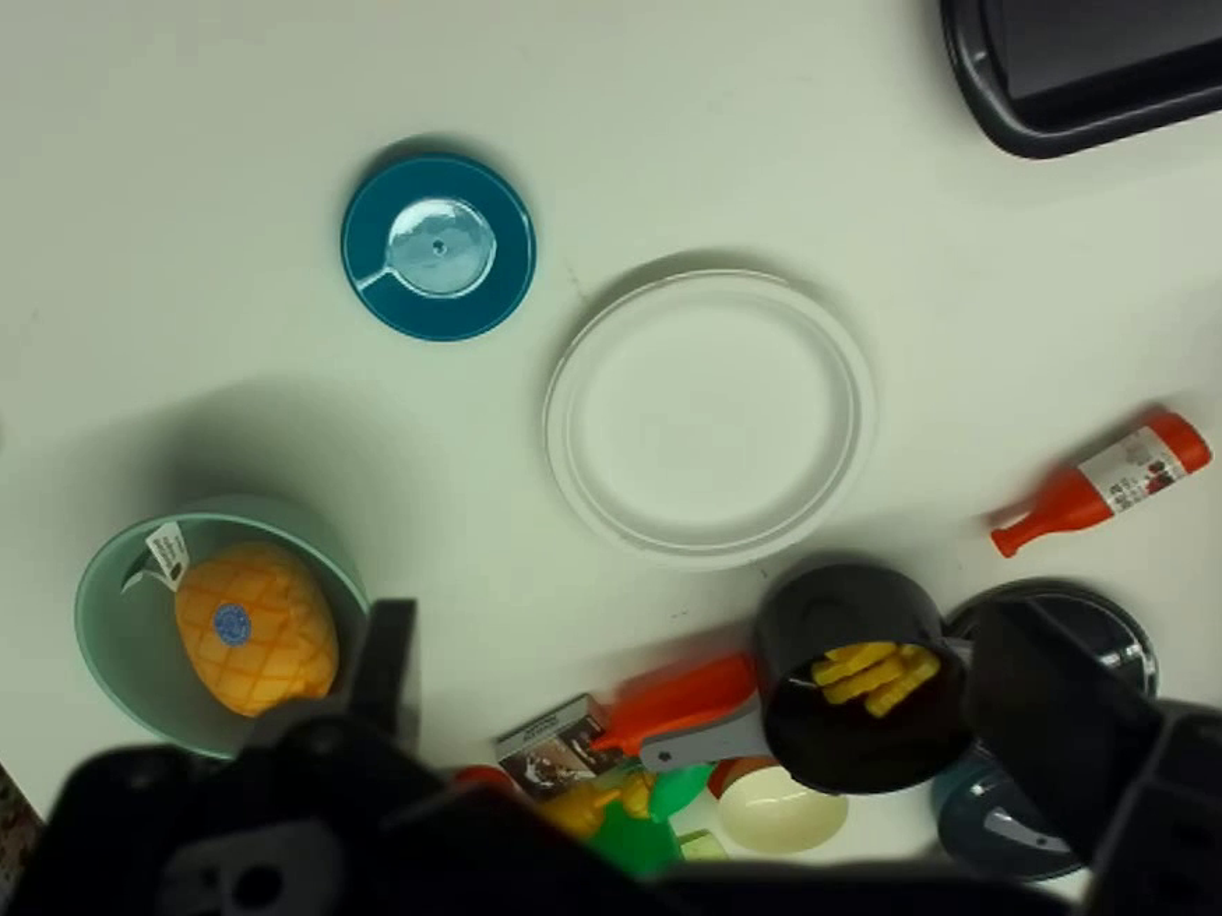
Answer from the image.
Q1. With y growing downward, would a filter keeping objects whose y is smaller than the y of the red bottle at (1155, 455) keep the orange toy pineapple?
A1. No

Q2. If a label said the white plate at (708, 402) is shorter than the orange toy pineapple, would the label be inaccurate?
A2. Yes

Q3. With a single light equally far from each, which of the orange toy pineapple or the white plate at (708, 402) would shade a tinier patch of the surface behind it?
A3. The orange toy pineapple

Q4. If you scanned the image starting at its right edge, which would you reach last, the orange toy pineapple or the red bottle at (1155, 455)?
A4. The orange toy pineapple

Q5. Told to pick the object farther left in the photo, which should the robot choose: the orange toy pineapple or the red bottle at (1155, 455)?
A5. The orange toy pineapple

